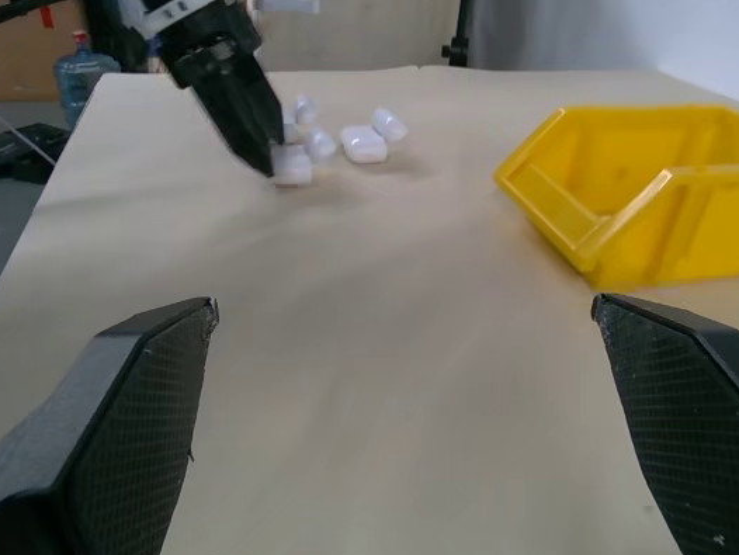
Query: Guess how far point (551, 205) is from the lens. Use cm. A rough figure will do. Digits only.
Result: 32
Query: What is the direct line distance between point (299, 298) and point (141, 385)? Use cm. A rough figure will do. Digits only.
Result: 21
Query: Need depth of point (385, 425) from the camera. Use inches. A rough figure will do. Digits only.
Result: 8
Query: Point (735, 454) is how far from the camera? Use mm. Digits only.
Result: 65
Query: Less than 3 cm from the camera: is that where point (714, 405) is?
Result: no
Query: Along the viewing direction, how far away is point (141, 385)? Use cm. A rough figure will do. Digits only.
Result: 7
